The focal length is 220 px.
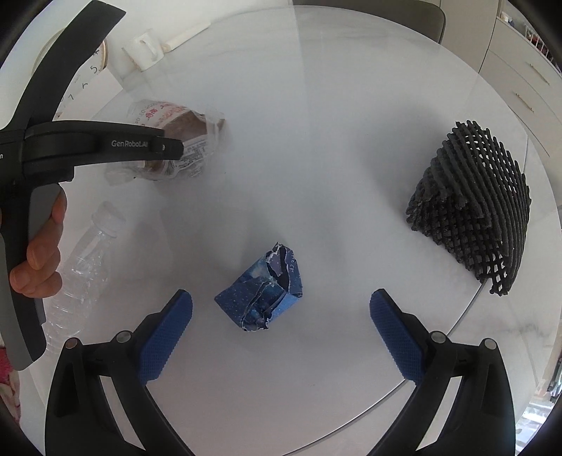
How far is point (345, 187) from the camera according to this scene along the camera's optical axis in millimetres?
150

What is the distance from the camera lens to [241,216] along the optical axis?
156 mm

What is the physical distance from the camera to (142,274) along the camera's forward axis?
15.6cm

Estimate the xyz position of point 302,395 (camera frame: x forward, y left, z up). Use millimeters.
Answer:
(110, -14, -106)

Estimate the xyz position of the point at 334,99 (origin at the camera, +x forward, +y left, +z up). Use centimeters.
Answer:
(18.3, -5.4, 13.3)

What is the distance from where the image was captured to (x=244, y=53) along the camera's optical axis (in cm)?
25.3

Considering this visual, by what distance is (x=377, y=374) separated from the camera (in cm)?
10.6

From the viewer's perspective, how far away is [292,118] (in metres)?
0.18

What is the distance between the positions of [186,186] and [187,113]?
0.07 metres

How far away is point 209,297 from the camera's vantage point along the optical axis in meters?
0.14

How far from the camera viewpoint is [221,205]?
0.533ft

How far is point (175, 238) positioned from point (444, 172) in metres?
0.20

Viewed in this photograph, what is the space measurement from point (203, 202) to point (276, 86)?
0.15 metres

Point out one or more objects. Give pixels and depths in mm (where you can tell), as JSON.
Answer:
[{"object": "clear plastic bottle", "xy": [81, 267]}, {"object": "black mesh basket", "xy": [478, 210]}, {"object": "torn blue paper carton", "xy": [262, 298], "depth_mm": 106}]

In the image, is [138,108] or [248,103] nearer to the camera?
[138,108]

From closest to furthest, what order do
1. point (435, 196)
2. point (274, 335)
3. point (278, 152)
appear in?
point (435, 196), point (274, 335), point (278, 152)

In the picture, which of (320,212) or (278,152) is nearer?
(320,212)

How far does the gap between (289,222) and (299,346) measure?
8.3 centimetres
